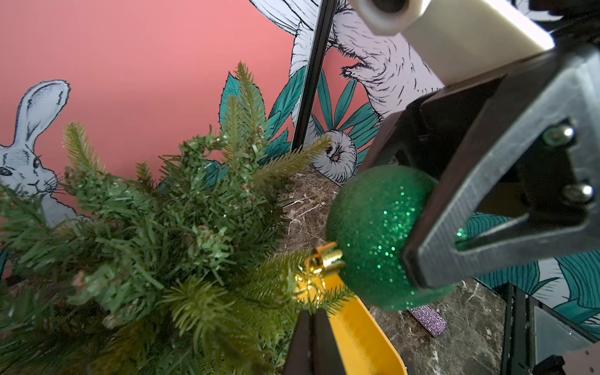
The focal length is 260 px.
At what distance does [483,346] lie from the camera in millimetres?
516

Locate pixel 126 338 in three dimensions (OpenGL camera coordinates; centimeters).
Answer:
(-8.2, -6.7, -12.9)

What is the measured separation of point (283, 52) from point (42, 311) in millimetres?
691

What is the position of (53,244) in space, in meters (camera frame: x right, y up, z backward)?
(-0.129, -0.028, -0.143)

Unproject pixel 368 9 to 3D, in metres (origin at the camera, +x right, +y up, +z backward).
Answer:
(0.031, 0.076, -0.111)

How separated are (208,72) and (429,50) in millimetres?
551

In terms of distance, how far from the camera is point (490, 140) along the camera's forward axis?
7.9 centimetres

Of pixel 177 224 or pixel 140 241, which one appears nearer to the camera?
pixel 140 241

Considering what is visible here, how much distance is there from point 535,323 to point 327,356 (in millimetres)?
769

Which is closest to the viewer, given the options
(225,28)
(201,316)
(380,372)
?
(201,316)

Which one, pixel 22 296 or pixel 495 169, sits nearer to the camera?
pixel 495 169

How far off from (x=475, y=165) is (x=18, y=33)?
20.83 inches

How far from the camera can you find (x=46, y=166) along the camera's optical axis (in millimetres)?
434

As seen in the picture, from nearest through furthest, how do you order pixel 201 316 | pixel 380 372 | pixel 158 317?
pixel 201 316, pixel 158 317, pixel 380 372

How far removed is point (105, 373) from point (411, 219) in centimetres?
13.8

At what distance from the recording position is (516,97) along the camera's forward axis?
3.14 inches

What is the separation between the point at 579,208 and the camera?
3.24 inches

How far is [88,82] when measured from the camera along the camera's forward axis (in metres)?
0.421

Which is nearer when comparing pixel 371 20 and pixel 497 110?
pixel 497 110

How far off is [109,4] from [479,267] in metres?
0.549

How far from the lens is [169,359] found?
14.6 centimetres

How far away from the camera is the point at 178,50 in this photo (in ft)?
1.643

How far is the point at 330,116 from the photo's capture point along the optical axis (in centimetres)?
83.2
